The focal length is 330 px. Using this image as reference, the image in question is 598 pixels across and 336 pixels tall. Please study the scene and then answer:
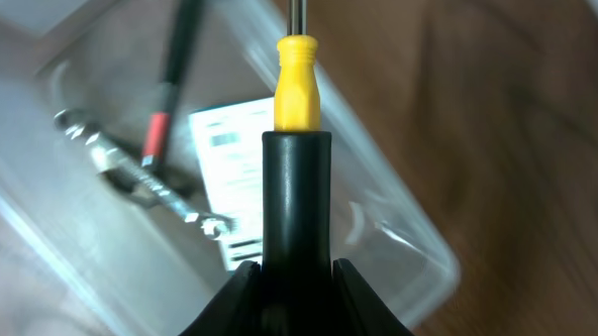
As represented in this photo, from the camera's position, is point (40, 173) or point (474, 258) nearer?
point (40, 173)

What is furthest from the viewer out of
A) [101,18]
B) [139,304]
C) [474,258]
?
[474,258]

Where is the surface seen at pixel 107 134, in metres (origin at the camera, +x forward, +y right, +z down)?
(0.272, -0.163, -0.028)

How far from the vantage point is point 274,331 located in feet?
0.28

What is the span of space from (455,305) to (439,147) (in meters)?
0.15

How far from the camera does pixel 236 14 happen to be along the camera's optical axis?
0.897 ft

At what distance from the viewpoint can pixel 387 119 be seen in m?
0.29

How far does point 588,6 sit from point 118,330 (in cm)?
51.6

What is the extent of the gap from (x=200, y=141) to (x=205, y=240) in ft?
0.30

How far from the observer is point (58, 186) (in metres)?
0.27

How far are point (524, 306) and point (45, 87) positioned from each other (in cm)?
48.0

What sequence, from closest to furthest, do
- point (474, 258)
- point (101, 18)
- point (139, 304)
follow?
point (101, 18) → point (139, 304) → point (474, 258)

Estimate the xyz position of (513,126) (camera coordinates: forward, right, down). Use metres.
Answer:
(0.306, 0.198, -0.038)

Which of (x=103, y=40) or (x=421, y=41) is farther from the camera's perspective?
(x=421, y=41)

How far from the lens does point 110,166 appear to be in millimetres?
275

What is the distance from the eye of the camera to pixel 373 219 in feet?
0.99

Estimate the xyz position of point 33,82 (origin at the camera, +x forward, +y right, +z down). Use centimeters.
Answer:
(26.3, -22.1, -7.2)

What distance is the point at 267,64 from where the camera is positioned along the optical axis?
0.28 m

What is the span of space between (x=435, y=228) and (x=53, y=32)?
373mm

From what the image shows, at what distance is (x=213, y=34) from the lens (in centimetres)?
27.3

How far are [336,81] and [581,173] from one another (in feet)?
0.82

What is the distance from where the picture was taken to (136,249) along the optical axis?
283mm

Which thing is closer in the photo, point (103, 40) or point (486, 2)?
point (103, 40)
